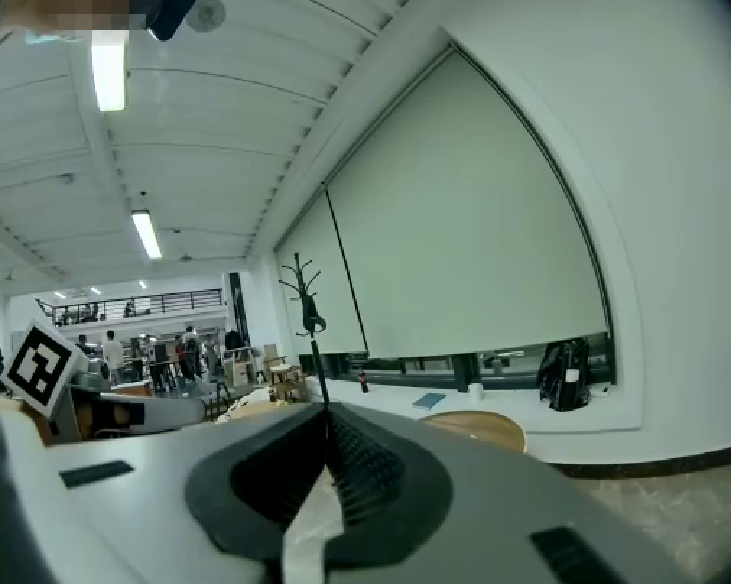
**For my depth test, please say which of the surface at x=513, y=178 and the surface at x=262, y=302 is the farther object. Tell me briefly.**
The surface at x=262, y=302, I'd say.

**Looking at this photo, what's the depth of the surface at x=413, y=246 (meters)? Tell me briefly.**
About 1.57 meters from the camera.

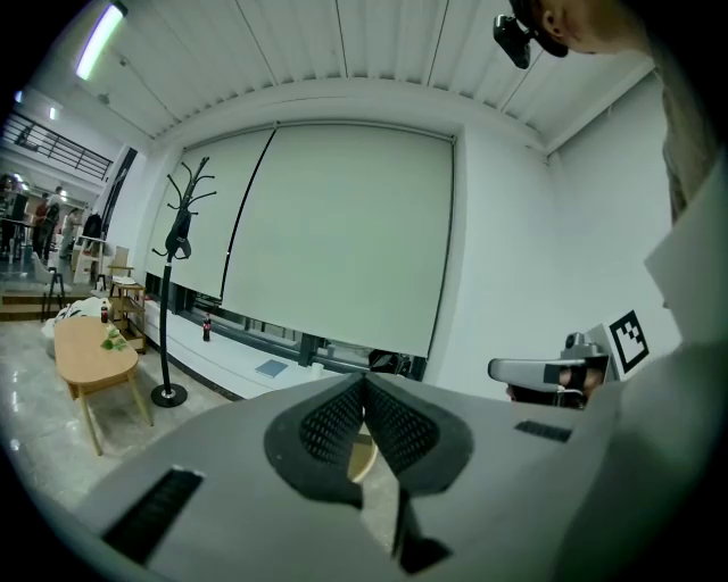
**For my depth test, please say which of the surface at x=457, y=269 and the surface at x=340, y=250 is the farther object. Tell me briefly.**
The surface at x=340, y=250, I'd say.

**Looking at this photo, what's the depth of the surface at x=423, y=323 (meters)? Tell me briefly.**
About 1.17 meters from the camera.

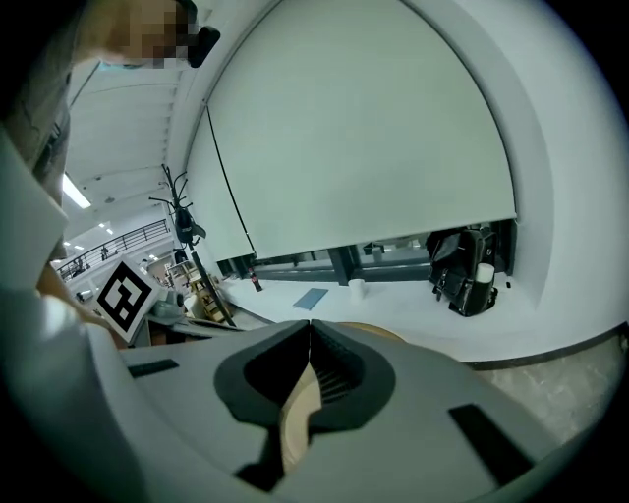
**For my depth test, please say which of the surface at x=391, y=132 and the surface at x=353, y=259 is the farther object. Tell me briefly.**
The surface at x=353, y=259, I'd say.

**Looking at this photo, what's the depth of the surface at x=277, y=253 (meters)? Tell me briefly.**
About 1.18 meters from the camera.

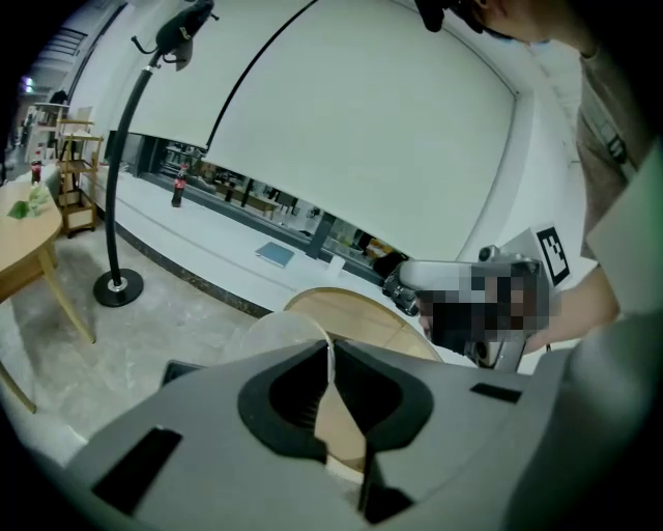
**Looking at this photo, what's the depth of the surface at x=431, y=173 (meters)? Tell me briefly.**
About 0.73 meters from the camera.

